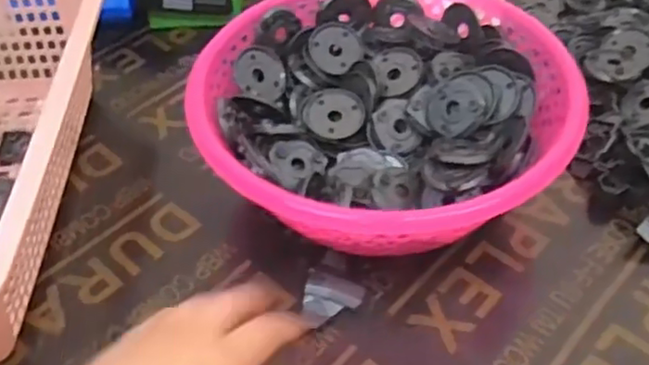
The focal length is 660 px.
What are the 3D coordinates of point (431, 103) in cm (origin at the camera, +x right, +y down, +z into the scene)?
(7.6, -5.6, 46.9)

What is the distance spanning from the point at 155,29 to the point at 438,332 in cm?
42.9

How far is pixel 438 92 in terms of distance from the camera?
0.470 meters

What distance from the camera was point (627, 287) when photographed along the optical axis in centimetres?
43.8

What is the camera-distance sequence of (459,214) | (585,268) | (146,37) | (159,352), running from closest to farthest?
1. (159,352)
2. (459,214)
3. (585,268)
4. (146,37)

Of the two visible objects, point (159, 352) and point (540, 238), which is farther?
point (540, 238)

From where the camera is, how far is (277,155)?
459 mm

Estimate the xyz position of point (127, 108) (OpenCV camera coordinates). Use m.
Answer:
(-0.173, -0.065, 0.581)

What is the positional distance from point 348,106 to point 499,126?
0.108 metres

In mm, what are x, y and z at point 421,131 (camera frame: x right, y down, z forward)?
(71, -37, 481)

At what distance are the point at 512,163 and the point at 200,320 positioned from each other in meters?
0.223

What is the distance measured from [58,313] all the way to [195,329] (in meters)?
0.172

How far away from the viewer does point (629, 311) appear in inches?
16.74

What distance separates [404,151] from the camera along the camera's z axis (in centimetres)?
48.0

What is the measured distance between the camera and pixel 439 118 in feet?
1.520

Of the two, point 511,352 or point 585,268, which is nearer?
point 511,352

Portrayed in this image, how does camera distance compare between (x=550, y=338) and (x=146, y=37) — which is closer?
(x=550, y=338)

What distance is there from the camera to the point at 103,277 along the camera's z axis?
453mm

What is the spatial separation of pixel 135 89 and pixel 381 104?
0.247 meters

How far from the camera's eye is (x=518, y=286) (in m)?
0.442

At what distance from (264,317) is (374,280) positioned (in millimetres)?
124

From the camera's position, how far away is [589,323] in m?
0.420

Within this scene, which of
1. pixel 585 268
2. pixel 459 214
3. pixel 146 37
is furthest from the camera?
pixel 146 37
